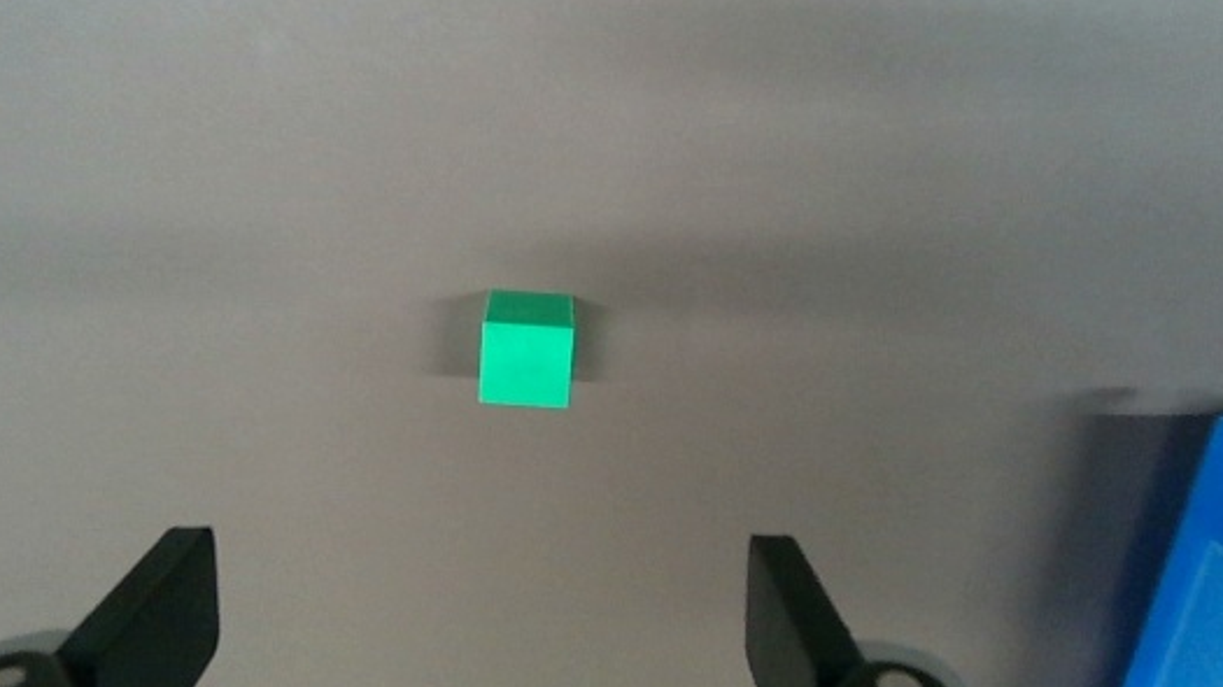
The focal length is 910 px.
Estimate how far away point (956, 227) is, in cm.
33.8
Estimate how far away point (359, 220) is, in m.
0.338
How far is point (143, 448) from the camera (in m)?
0.371
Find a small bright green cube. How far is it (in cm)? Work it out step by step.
Location: (525, 327)
Edges: (524, 403), (531, 294)
Size in the image = √((531 - 524)² + (403 - 294)²) = 109 px
True size ≈ 4.1 cm
Depth = focal length × true size / size in the image = 910 × 4.1 / 109 = 34.2 cm
